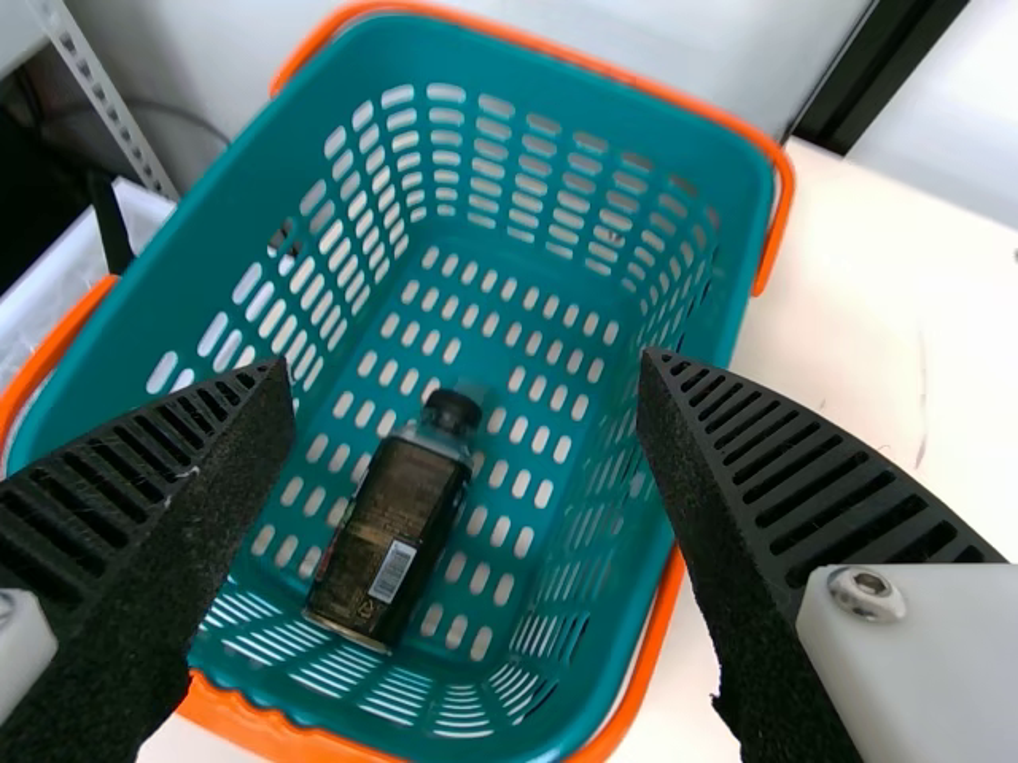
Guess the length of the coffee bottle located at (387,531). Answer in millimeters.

It measures roughly 158 millimeters.

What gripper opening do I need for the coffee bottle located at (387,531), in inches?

Close to 2.4 inches.

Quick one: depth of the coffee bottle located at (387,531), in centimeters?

The coffee bottle located at (387,531) sits about 36.0 centimeters away.

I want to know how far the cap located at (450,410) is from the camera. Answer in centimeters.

The camera is 40.8 centimeters from the cap located at (450,410).

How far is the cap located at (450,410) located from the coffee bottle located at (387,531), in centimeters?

approx 8.9 centimeters

